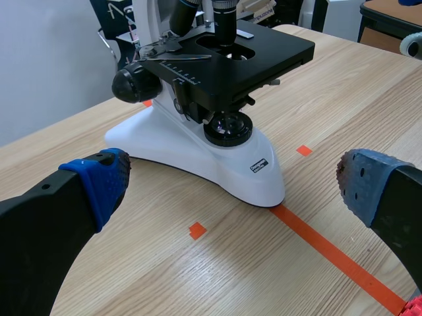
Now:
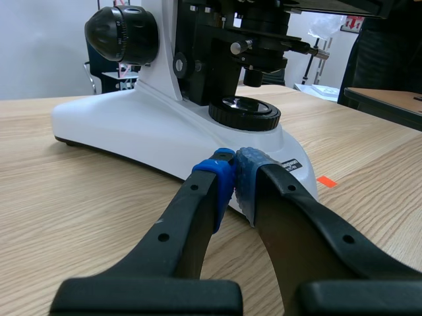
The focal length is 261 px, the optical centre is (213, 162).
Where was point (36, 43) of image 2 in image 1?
[51, 22]
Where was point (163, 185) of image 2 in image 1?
[185, 178]
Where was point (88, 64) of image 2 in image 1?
[101, 30]
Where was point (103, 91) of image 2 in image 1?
[121, 55]
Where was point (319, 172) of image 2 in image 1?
[300, 142]
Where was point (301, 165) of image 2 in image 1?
[267, 163]
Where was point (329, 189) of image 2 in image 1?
[304, 157]
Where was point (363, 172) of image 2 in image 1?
[339, 134]
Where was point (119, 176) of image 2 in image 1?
[158, 175]
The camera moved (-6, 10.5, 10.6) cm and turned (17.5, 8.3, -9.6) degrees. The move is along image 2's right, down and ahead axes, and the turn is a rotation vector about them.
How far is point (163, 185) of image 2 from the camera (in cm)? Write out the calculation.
Same point in image 1: (185, 178)
Lens distortion: small
With the camera's turn undone = (185, 178) rotated by (-17.5, -8.3, 9.6) degrees = (133, 255)
Shift in y = 255 - 185 = 70 px
Pixels from centre = 255 - 162 = 93 px
Depth = (focal length * move down - pixels from centre * move ahead) / shift = (261 * 10.5 - 93 * 10.6) / 70 = (2740.5 - 985.8) / 70 = 1754.7 / 70 = 25.1 cm
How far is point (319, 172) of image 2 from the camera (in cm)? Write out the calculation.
Same point in image 1: (300, 142)
Lens distortion: small
With the camera's turn undone = (300, 142) rotated by (-17.5, -8.3, 9.6) degrees = (257, 234)
Shift in x = 257 - 319 = -62 px
Pixels from centre = 257 - 213 = 44 px
Depth = (focal length * move right - pixels from centre * move ahead) / shift = (261 * (-6) - 44 * 10.6) / (-62) = (-1566 - 466.4) / (-62) = -2032.4 / (-62) = 32.8 cm
